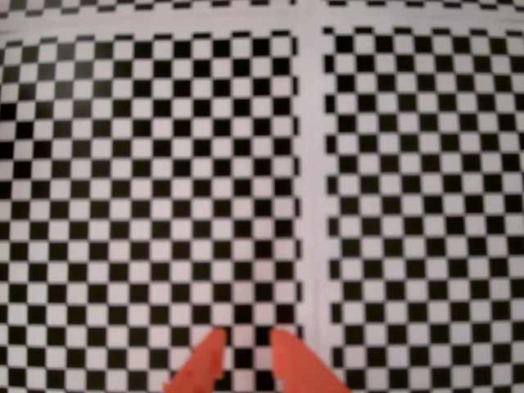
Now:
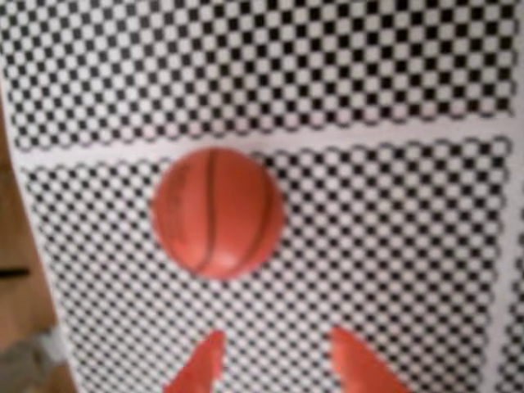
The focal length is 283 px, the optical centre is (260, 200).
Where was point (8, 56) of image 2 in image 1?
out of view
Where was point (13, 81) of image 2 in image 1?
out of view
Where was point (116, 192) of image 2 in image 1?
out of view
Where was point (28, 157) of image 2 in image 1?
out of view
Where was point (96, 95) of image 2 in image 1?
out of view
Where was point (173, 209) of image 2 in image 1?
out of view
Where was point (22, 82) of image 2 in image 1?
out of view
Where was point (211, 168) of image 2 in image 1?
out of view
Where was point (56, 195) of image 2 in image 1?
out of view
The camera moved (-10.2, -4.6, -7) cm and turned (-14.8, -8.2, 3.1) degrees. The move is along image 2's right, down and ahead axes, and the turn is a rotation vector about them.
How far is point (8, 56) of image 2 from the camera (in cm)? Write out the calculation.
In image 1: out of view, so can't triangulate
Depth ~ 15.6 cm
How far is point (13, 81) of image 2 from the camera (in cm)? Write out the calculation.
In image 1: out of view, so can't triangulate
Depth ~ 15.9 cm
